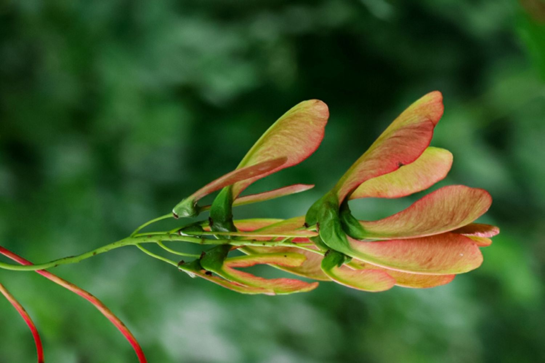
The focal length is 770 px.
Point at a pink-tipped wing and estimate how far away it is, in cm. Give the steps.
Position in the image: (420, 254)
Opposite edges: (352, 251), (481, 256)
Size in pixels = sqrt((481 - 352)^2 + (256 - 251)^2) = 129 px
Physical size ≈ 2.2 cm
Depth = focal length * physical size / size in pixels = 770 * 2.2 / 129 = 13.1 cm
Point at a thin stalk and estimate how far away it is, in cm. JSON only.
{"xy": [177, 252], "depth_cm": 13.3}
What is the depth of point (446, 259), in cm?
13.2
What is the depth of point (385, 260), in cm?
13.3
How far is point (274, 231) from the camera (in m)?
0.14
